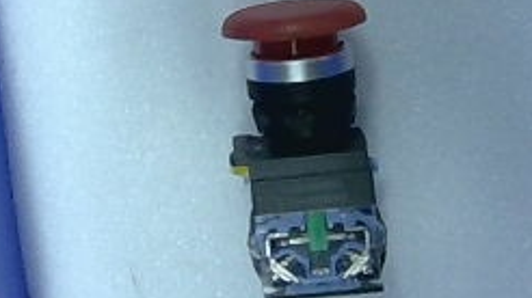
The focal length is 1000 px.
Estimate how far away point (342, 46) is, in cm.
26.2
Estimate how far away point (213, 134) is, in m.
0.29
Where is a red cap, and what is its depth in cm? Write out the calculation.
Pixel: (293, 29)
Edges: (224, 35), (362, 22)
Apparent size = sqrt((362 - 224)^2 + (35 - 22)^2) = 139 px
True size ≈ 3.5 cm
Distance = focal length * true size / apparent size = 1000 * 3.5 / 139 = 25.2 cm
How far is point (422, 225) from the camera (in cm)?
29.4
